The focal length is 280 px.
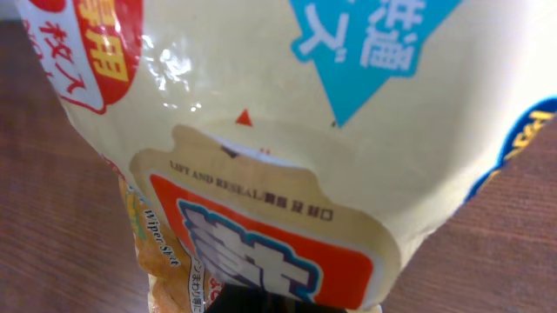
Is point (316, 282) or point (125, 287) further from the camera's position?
point (125, 287)

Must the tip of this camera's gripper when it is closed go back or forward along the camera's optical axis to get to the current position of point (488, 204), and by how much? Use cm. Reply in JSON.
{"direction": "forward", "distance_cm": 4.6}

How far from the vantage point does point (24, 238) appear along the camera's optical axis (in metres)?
0.243

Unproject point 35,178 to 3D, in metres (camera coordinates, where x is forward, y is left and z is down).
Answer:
(0.261, 0.224, 0.022)

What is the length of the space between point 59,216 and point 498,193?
1.024 ft

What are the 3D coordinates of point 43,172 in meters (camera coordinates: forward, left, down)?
(0.259, 0.215, 0.016)

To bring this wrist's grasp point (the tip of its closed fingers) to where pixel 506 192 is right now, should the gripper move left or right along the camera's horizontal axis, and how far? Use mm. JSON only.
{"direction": "right", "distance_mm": 115}

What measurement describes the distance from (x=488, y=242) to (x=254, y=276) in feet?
0.433

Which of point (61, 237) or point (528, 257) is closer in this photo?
point (528, 257)

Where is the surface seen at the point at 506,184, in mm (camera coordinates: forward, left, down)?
(140, -116, 15)

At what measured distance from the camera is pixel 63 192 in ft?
0.797

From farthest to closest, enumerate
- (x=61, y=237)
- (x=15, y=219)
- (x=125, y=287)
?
(x=15, y=219) > (x=61, y=237) > (x=125, y=287)

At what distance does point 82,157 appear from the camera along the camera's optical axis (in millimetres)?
247

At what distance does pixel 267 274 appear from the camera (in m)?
0.062

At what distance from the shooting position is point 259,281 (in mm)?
65

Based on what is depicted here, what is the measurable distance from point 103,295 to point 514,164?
10.63 inches

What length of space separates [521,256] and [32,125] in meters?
0.402

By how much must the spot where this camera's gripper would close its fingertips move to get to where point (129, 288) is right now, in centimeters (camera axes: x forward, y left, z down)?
(10.1, 10.2, 5.8)

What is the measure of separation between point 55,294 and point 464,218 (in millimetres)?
285

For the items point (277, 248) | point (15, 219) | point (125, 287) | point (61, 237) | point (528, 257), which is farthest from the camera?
point (15, 219)

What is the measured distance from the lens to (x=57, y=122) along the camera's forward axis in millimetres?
273

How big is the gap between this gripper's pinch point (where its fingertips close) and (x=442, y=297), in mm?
98

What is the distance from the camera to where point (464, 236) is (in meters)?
0.141

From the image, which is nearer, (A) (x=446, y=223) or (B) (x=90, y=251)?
(A) (x=446, y=223)

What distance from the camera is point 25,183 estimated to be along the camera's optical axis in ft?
0.864

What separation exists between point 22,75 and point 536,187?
1.527 feet

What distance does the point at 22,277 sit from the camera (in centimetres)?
23.1
